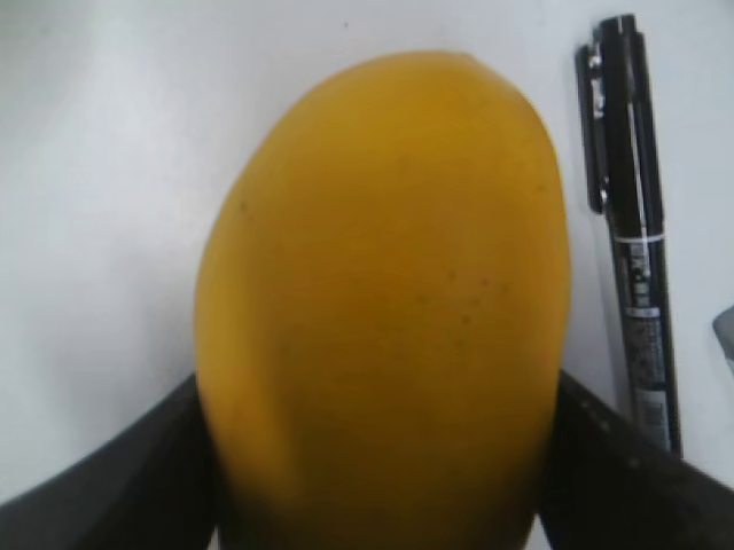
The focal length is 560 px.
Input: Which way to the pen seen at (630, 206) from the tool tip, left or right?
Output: I'd say right.
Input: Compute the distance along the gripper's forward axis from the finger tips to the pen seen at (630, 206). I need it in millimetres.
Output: 24 mm more.
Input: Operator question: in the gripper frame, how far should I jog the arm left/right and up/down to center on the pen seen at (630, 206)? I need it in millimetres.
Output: You'd move 56 mm right and 40 mm up.
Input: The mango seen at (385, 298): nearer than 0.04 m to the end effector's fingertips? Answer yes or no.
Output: no
